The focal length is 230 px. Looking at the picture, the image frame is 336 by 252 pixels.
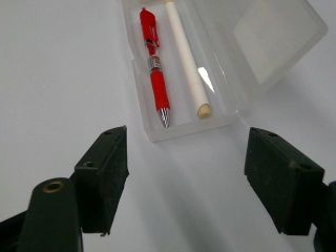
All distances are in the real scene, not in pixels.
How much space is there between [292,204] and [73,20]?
0.932 feet

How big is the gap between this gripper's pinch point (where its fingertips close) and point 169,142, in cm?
7.0

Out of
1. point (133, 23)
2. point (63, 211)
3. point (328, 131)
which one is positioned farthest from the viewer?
point (133, 23)

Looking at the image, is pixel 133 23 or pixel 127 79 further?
pixel 133 23

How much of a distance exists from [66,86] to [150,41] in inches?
3.63

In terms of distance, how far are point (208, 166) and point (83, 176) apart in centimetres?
11.7

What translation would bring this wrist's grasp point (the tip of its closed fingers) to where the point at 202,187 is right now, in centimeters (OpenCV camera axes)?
(1.8, 3.7, 5.1)

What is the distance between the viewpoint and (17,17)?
0.906 feet

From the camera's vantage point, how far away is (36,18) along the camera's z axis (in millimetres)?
271

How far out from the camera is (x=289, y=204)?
71 mm

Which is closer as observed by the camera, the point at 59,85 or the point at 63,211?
the point at 63,211

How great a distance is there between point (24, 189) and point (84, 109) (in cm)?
7.9

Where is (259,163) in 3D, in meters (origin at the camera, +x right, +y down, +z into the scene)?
(0.036, 0.014, 0.089)

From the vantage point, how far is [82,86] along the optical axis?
0.22 metres

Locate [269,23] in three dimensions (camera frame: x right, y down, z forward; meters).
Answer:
(0.063, -0.064, 0.143)

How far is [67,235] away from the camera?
0.05m

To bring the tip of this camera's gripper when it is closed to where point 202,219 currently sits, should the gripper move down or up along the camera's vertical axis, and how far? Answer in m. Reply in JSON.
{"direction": "down", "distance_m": 0.056}

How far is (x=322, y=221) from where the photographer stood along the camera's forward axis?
6.6cm

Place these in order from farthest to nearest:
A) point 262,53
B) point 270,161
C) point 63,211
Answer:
point 262,53, point 270,161, point 63,211

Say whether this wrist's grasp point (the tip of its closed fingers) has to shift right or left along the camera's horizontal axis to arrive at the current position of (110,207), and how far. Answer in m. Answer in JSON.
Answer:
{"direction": "left", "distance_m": 0.027}

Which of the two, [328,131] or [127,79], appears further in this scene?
[127,79]

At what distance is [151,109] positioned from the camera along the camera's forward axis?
0.648 feet

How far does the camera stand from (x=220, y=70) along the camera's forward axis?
0.688ft

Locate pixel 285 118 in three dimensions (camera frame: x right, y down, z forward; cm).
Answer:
(9.4, -0.5, 18.2)

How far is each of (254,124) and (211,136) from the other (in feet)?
0.12

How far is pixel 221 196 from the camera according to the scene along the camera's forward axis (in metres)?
0.16

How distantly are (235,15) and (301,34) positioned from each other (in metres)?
0.07
